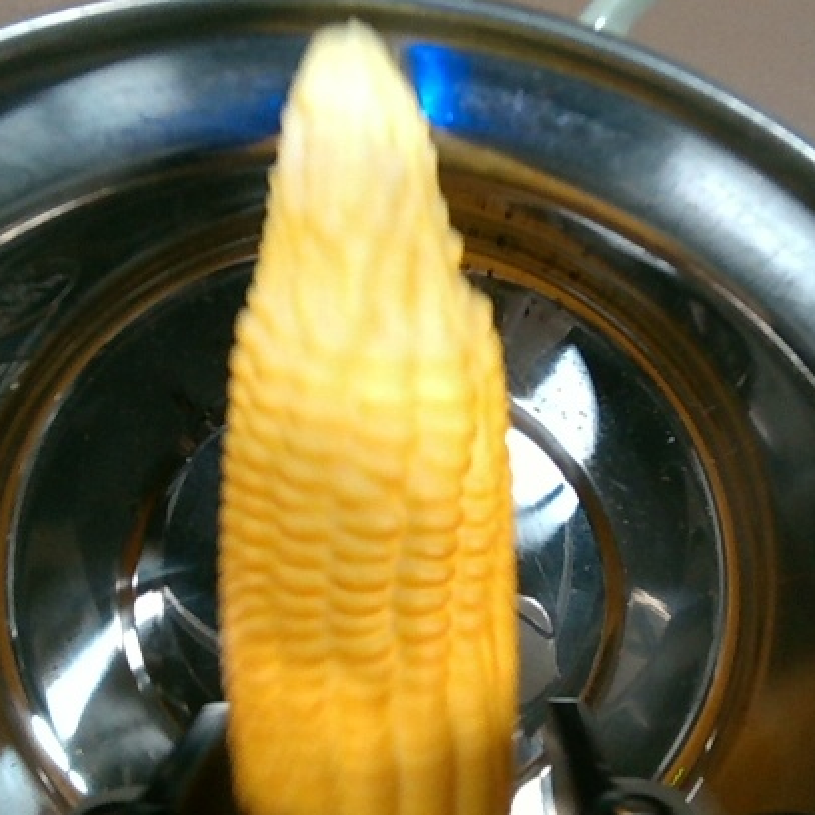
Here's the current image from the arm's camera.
### Do you know how far the fingertips are from the yellow-orange corn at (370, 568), in cm?
6.4 cm.

